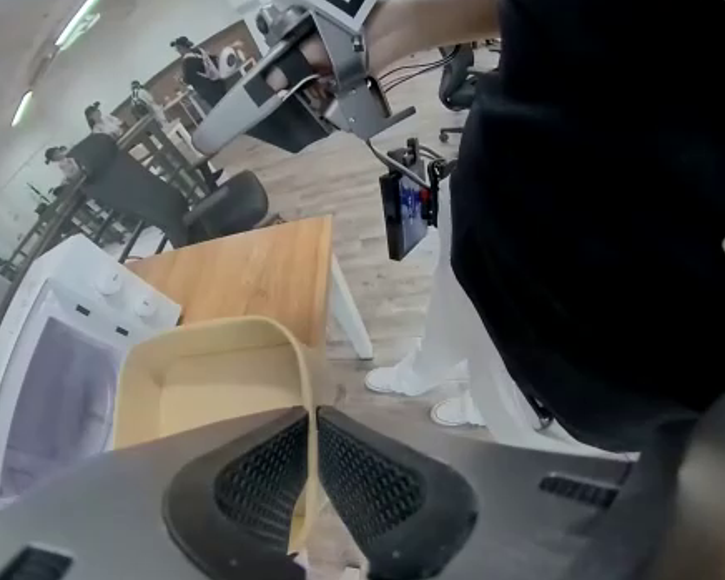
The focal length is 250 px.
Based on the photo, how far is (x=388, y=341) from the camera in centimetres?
108.6

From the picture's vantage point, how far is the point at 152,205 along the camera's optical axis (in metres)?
0.883

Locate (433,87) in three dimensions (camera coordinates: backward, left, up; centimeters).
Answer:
(-212.4, -77.9, 198.5)

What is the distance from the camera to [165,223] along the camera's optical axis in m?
0.915

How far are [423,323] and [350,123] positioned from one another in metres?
0.987

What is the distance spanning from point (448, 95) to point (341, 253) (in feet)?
3.843

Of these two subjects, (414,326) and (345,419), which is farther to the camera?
(414,326)

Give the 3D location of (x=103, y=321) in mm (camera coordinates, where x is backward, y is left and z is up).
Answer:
(-268, 403, -52)

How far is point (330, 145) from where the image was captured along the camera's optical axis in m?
1.989

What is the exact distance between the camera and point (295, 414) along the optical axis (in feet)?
0.318

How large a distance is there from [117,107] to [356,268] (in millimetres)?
5410

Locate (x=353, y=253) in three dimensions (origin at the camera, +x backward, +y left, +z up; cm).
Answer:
(-135.8, 4.7, 19.8)

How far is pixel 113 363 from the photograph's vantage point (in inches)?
12.22

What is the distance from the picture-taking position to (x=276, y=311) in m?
0.383

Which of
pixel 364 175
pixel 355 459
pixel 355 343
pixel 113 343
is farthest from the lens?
pixel 364 175

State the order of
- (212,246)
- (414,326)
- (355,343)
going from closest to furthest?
(212,246), (355,343), (414,326)

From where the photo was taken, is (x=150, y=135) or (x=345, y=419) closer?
(x=345, y=419)

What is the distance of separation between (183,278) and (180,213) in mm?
874

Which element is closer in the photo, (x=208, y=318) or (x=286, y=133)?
(x=286, y=133)

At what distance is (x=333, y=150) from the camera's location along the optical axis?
75.93 inches

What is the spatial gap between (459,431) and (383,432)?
0.952 metres

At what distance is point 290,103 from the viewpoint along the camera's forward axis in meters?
0.185

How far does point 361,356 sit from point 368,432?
972 mm
